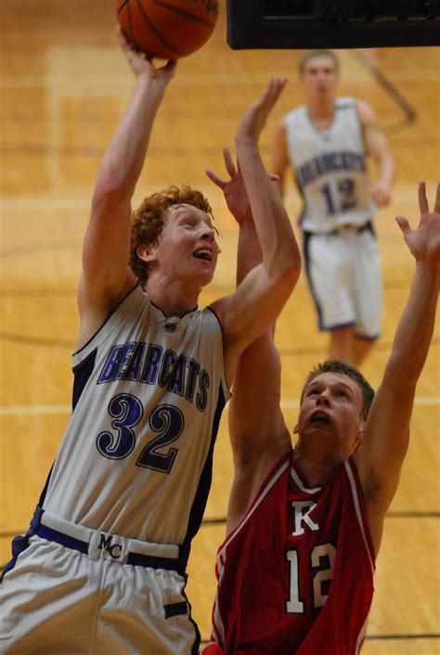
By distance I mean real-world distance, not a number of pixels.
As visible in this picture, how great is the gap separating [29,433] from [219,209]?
9703 millimetres

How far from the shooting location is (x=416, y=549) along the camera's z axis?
13445 millimetres

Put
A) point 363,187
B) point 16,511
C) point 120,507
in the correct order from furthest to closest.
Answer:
1. point 363,187
2. point 16,511
3. point 120,507

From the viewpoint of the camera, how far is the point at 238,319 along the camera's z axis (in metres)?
7.89

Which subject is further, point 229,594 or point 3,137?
point 3,137

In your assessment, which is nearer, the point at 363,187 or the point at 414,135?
the point at 363,187

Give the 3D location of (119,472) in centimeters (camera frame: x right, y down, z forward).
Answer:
(-29, 42, 734)

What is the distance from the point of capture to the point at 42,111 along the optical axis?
3325 cm

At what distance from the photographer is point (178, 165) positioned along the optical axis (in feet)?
91.7

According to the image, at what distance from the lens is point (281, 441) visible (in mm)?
8648

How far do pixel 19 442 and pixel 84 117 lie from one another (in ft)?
55.1

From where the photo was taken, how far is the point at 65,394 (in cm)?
1772

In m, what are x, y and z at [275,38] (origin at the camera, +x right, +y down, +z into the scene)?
(0.18, -0.93, 8.19)

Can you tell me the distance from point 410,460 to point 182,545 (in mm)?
8190

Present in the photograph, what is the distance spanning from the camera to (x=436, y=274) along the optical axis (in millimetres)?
8094

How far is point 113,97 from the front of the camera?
34.1 meters

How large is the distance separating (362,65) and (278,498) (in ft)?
98.2

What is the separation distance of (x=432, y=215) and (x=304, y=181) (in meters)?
9.47

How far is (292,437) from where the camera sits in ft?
49.3

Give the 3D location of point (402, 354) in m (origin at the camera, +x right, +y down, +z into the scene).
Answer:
(0.58, 0.09, 8.03)

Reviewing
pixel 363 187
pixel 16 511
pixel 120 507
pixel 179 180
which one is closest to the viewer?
pixel 120 507

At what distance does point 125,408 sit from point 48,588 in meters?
0.61
